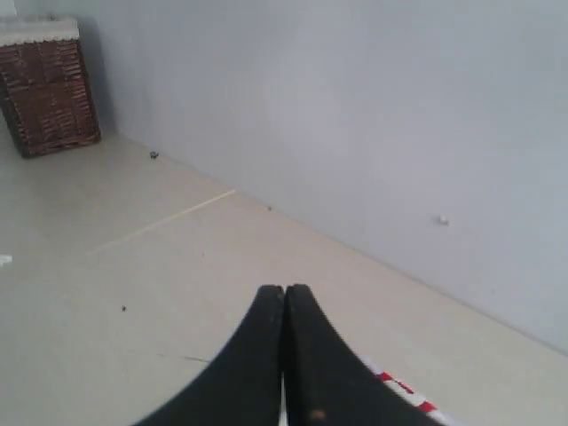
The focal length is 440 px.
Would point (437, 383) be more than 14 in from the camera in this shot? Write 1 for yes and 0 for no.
1
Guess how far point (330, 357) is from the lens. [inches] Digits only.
3.2
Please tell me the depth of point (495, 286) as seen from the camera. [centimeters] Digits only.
60.7
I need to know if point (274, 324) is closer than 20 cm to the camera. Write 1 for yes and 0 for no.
1
